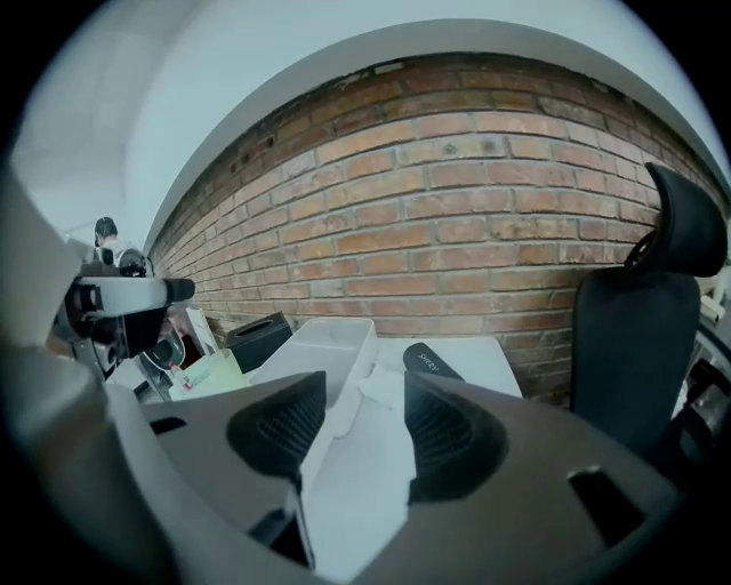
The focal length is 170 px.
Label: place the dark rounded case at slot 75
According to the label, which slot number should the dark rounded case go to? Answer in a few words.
Slot 75
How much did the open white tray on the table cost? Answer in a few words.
Can't tell from the photo.
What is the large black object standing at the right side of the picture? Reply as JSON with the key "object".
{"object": "office chair with a headrest"}
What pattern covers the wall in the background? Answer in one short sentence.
The wall has staggered rows of reddish-brown bricks with pale mortar lines between them.
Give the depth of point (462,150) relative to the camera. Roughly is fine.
27 cm
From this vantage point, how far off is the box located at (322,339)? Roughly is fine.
38 cm
